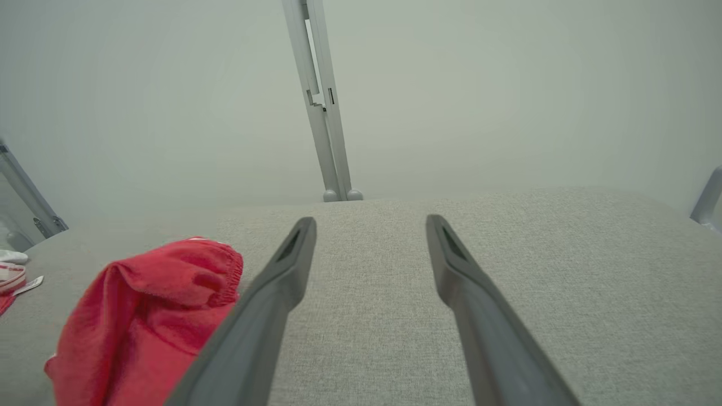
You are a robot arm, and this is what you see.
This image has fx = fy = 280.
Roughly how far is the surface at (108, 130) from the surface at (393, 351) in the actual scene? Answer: 93.6 cm.
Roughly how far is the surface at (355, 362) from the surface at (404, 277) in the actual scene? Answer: 9.4 cm.
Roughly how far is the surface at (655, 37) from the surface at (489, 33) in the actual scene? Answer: 31.9 cm.
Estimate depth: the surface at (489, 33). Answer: 53.8 cm.
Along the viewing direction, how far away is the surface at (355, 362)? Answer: 21.3 cm.
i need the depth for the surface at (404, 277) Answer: 27.9 cm.
